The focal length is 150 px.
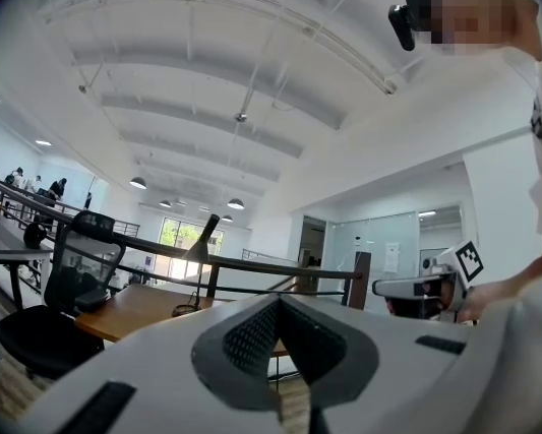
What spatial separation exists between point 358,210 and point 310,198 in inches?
63.89

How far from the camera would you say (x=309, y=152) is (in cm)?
356.5

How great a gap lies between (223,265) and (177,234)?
6.67 m

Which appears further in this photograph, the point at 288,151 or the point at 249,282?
the point at 288,151

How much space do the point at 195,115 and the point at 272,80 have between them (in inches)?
84.01

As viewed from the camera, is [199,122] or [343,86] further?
[199,122]

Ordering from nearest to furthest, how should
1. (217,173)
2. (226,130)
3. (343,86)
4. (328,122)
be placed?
(343,86) → (328,122) → (226,130) → (217,173)

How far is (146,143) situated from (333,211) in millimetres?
6177

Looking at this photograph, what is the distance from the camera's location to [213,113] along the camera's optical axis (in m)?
3.09

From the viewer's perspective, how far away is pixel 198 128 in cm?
354.5

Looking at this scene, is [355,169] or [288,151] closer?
[355,169]

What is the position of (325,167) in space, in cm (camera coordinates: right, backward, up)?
(106.3, -280.0, 97.5)

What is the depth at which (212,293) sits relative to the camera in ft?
3.49

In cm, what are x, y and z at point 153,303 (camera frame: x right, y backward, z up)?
(-65.1, -66.6, -47.3)

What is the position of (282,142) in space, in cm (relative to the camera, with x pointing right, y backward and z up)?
(27.8, -374.8, 193.3)

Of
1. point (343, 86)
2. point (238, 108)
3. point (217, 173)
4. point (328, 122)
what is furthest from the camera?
point (217, 173)

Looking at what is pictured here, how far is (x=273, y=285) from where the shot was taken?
2745 mm

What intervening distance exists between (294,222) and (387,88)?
3.63 metres

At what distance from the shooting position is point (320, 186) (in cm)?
281.6

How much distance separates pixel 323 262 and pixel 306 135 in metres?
3.62

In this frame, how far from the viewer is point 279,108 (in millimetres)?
2375

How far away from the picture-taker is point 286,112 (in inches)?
106.63

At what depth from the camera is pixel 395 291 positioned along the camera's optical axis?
175mm
